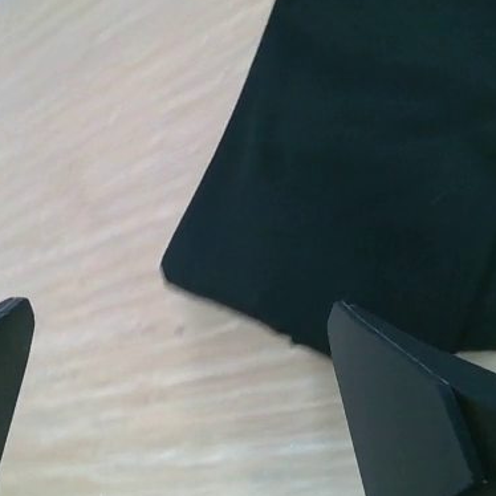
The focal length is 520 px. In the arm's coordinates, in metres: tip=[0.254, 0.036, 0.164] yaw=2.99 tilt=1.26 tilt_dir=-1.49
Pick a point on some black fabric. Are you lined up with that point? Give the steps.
Black fabric: pixel (415, 89)
Spot straight below the gripper: (351, 358)
Offset right in the image ≈ 0.052 m
Offset up in the image ≈ 0.128 m
Image right, in the arm's axes = (cos(yaw), sin(yaw)) = (cos(2.99), sin(2.99)) = (-0.989, 0.151)
Image up, in the arm's axes = (-sin(yaw), cos(yaw)) = (-0.151, -0.989)
Move = offset right × image right + offset up × image up = 0.052 × (-0.989, 0.151) + 0.128 × (-0.151, -0.989) = (-0.071, -0.119) m
New position = tip + move = (0.254, 0.036) + (-0.071, -0.119) = (0.183, -0.083) m
Length of the move = √((-0.071)² + (-0.119)²) = 0.139 m
Lined up (within 0.02 m)? 0.139 ≥ 0.02, so no
